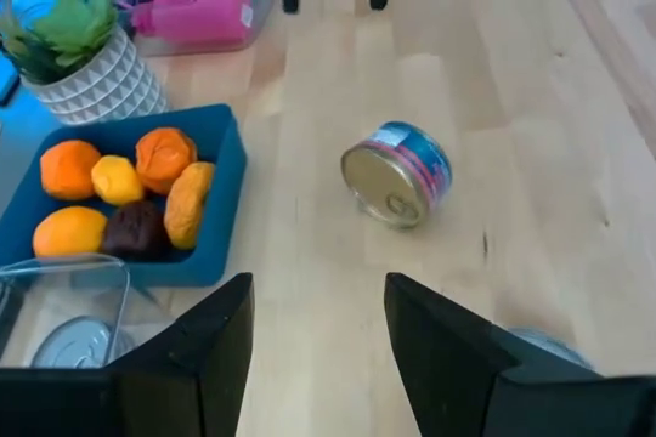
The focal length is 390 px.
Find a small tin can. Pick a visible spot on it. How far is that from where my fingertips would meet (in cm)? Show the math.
Where the fingertips would meet: pixel (314, 289), depth ≈ 11.0 cm
Small tin can: pixel (397, 170), depth ≈ 29.8 cm
Ahead = object depth − fingertip depth = 29.8 − 11.0 = 18.8 cm
Right of the fingertips ≈ 8.0 cm
Down from the fingertips ≈ -5.7 cm
Distance = √(ahead² + right² + down²) = √(18.8² + 8.0² + (-5.7)²) = 21.2 cm
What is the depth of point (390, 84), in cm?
45.6
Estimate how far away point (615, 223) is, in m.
0.308
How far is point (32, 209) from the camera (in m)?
0.454
